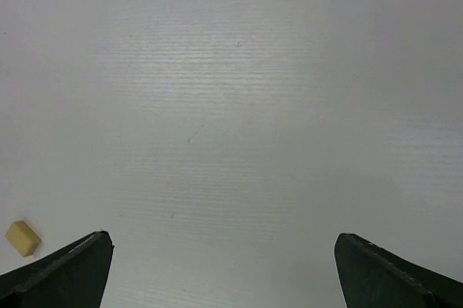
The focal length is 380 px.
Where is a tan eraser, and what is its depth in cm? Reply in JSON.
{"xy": [21, 237], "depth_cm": 38.7}
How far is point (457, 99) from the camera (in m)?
0.263
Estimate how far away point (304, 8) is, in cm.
29.2
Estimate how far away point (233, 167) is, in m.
0.320
